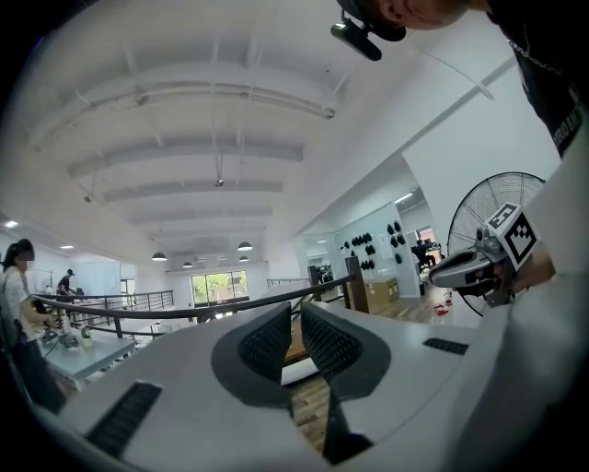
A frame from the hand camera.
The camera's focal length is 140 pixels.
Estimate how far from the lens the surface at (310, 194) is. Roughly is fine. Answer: About 271cm
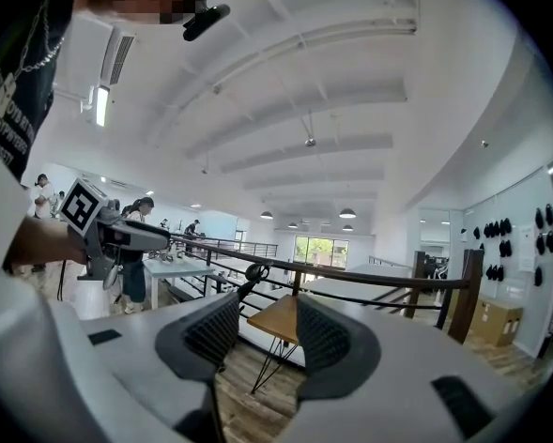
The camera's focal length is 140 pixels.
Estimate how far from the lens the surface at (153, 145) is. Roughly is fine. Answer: About 290cm
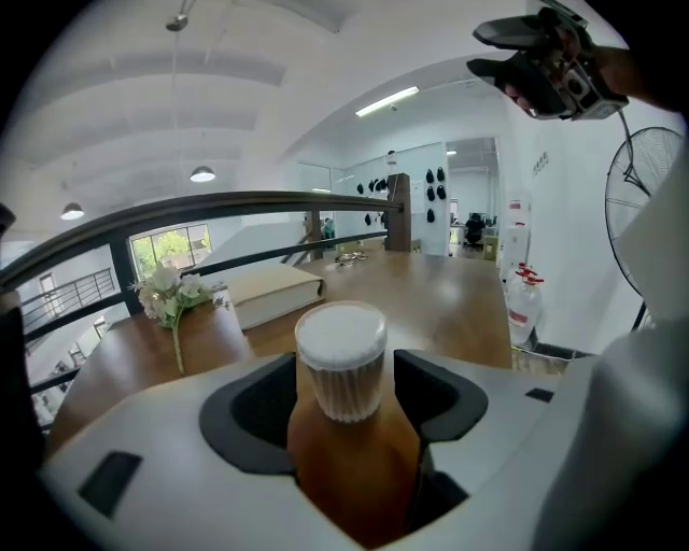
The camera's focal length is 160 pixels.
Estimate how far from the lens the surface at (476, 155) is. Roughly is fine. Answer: About 339cm
